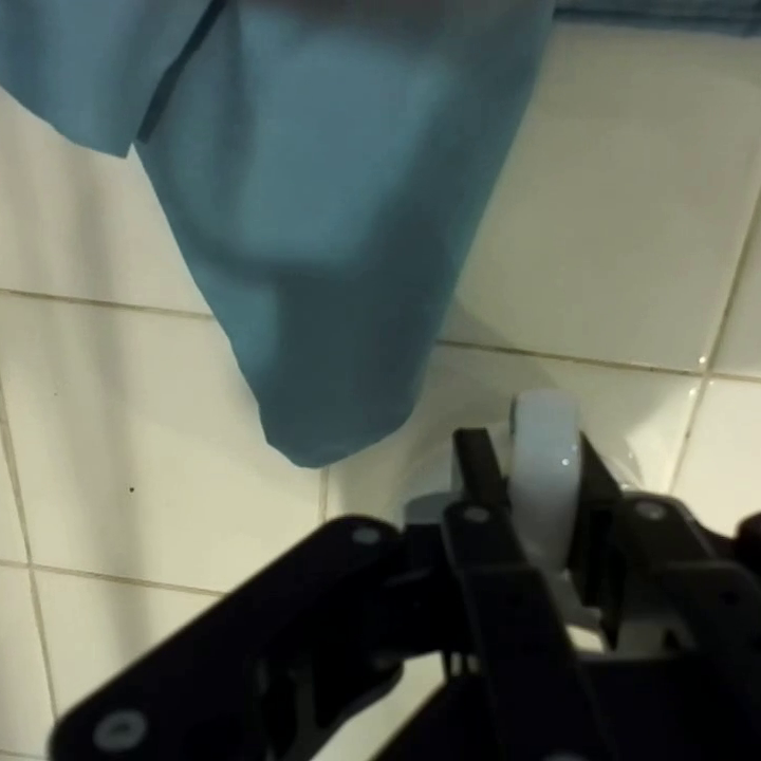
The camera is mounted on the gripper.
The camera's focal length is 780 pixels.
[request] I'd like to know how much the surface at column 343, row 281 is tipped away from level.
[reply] About 3 degrees
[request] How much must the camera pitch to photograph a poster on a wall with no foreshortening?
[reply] About 63 degrees
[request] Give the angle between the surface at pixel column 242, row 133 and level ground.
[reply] About 25 degrees
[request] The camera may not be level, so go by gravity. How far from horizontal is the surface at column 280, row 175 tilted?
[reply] About 21 degrees
